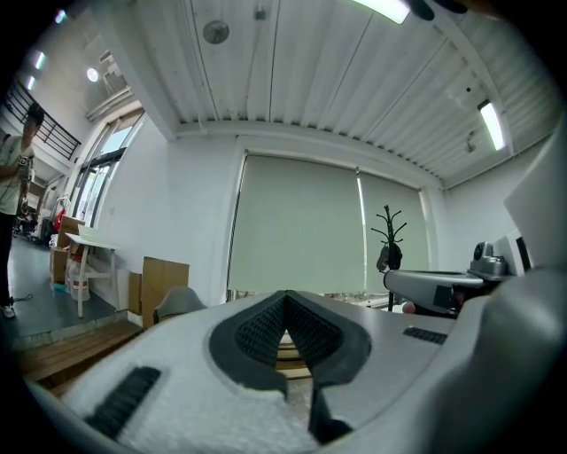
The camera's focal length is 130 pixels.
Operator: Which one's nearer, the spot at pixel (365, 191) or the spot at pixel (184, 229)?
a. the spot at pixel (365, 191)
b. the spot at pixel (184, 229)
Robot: b. the spot at pixel (184, 229)
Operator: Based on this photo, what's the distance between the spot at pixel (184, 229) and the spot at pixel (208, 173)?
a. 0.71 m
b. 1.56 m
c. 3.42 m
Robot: a. 0.71 m
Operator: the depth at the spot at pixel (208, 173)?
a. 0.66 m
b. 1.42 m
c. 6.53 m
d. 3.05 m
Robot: b. 1.42 m
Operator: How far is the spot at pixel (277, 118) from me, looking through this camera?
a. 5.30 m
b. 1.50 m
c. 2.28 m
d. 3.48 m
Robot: b. 1.50 m
